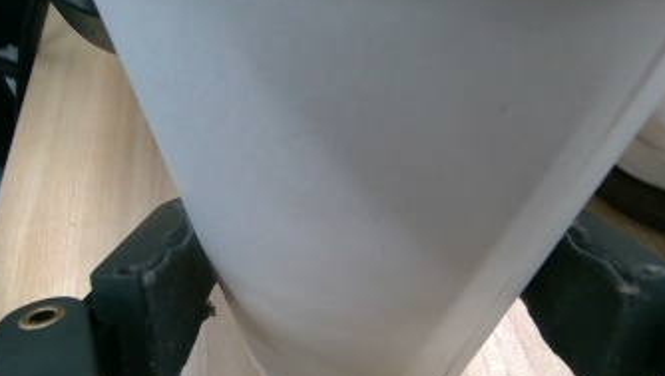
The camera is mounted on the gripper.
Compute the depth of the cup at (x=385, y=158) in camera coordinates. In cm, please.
about 4.5 cm
